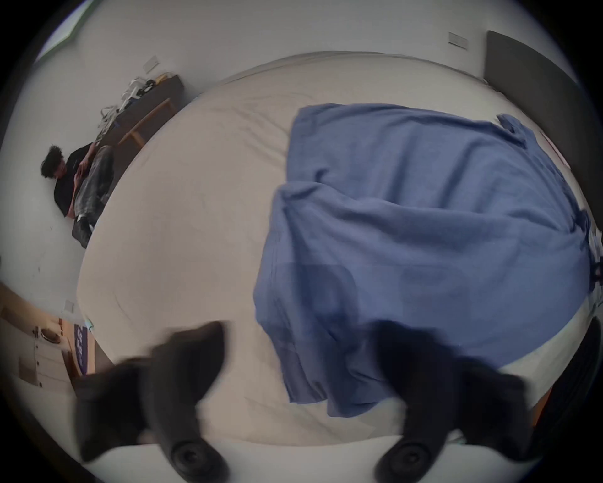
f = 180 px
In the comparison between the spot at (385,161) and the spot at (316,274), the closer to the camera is the spot at (316,274).
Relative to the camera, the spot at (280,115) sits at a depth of 10 inches.
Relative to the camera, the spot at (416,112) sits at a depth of 8 inches.
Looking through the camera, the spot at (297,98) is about 11 inches away.
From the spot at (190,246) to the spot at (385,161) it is 9 inches.
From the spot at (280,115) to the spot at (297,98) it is 3 inches.
